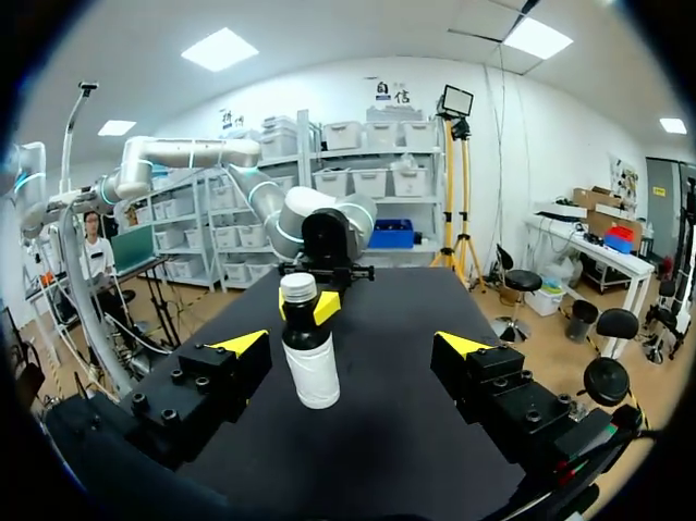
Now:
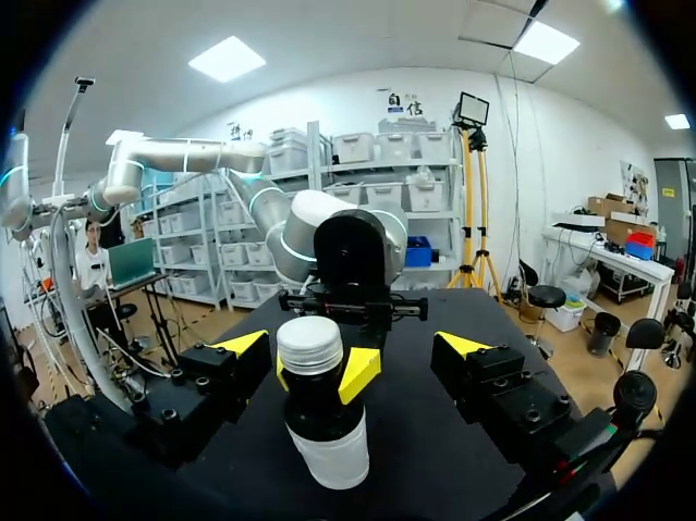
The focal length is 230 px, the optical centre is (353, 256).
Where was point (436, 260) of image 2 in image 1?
[418, 242]
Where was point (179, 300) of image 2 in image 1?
[175, 284]
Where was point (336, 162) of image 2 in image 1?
[324, 148]
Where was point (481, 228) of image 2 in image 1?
[463, 213]
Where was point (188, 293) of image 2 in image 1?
[183, 276]
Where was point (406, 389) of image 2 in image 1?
[372, 341]
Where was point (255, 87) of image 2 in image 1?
[247, 75]
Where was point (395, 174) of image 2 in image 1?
[381, 160]
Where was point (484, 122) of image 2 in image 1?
[467, 113]
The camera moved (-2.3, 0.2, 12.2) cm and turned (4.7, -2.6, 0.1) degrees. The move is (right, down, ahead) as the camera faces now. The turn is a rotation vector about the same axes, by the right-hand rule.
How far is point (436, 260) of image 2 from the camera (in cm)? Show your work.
In image 1: (418, 242)
Lens distortion: small
Corrected for the turn = (418, 242) rotated by (-4.7, 2.6, -0.1) degrees = (429, 261)
Shift in x = 429 - 436 = -7 px, too small to triangulate
Depth ≈ 186.5 cm
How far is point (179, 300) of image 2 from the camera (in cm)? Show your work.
In image 1: (175, 284)
Lens distortion: too large to triangulate
Depth ≈ 247.0 cm
